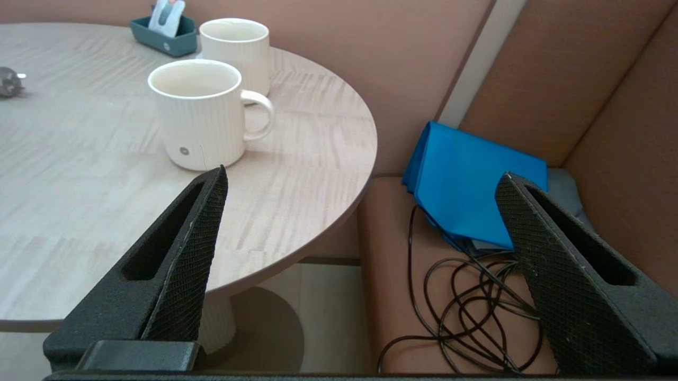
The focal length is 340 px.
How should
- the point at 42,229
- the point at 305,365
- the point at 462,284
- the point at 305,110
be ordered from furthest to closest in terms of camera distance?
the point at 305,365 → the point at 462,284 → the point at 305,110 → the point at 42,229

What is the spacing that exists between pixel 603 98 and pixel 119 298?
851 mm

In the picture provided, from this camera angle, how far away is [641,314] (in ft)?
0.219

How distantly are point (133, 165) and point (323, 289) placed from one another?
30.64 inches

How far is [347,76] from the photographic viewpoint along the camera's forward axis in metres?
0.759

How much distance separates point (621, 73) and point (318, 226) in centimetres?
67.1

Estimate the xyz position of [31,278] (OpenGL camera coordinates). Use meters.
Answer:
(-0.255, -0.072, -0.279)

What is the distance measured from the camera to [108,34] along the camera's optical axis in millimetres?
649

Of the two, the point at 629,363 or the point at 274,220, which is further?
the point at 274,220

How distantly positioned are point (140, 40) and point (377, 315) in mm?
671

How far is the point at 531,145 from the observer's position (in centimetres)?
77.4

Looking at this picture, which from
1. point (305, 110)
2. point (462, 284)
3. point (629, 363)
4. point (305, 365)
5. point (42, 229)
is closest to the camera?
point (629, 363)

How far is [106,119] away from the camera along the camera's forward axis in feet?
1.465

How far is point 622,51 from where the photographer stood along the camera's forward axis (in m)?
0.602

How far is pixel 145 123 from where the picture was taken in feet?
1.475

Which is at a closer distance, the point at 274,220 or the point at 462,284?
the point at 274,220

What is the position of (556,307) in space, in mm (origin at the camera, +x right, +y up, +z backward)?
(55, -30, -86)

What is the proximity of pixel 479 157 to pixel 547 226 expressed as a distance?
67.0 cm

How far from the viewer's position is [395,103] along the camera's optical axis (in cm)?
80.9

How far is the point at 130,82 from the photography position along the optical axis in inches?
20.62

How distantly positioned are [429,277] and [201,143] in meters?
0.478

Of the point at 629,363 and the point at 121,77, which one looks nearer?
the point at 629,363

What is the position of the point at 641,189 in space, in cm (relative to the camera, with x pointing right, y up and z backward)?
(52.7, 0.5, -59.0)
